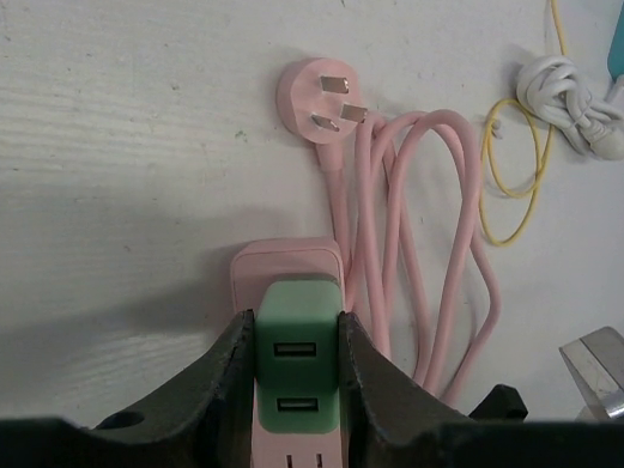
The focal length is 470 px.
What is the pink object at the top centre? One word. Plug
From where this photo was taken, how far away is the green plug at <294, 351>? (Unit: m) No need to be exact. ~0.13 meters
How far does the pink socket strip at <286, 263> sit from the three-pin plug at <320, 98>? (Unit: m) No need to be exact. ~0.08 meters
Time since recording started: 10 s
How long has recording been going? Recording has been going for 10 s.
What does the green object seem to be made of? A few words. Smooth, hard plastic
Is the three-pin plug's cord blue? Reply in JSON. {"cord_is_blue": false, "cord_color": "pink"}
